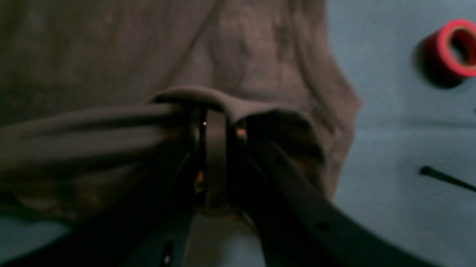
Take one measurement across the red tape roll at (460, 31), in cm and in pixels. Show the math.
Real span ≈ 4.4 cm
Edges: (441, 28), (474, 76)
Apparent span = √((474 - 441)² + (76 - 28)²) = 58 px
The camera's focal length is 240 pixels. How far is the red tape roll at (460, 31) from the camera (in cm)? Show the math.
Depth = focal length · real span / apparent span = 240 · 4.4 / 58 = 18.2 cm
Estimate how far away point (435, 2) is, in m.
0.202
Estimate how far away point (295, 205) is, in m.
0.062
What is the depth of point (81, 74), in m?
0.185
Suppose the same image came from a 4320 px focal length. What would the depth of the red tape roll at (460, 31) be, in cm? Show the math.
Depth = focal length · real span / apparent span = 4320 · 4.4 / 58 = 327.7 cm
